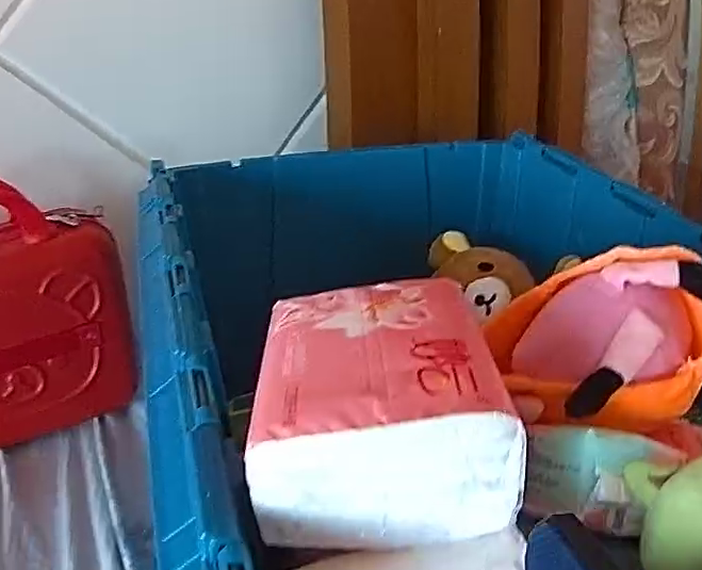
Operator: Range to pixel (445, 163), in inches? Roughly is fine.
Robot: About 28 inches.
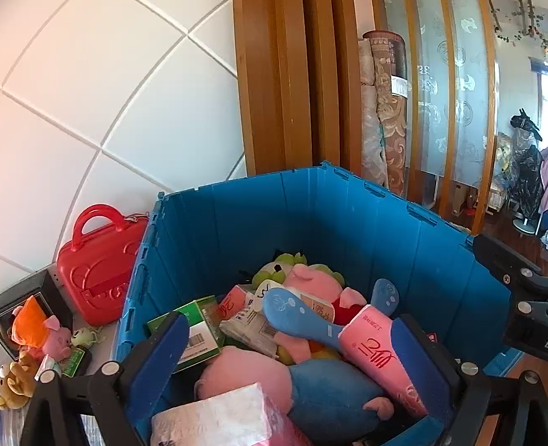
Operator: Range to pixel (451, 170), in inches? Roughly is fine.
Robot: About 40 inches.
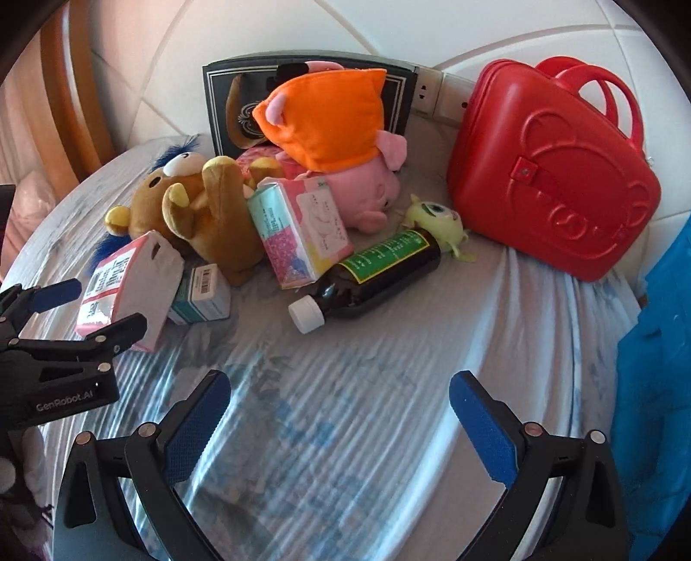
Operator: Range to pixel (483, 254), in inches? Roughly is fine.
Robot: About 11 inches.
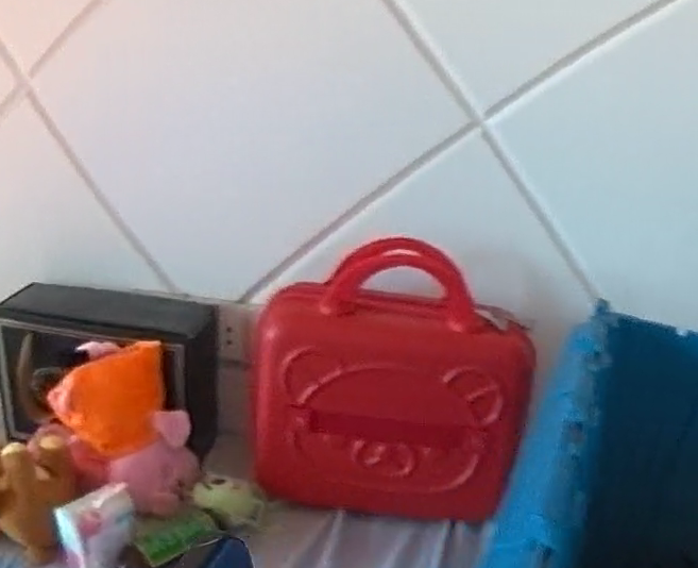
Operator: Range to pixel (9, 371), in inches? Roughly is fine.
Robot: About 28 inches.
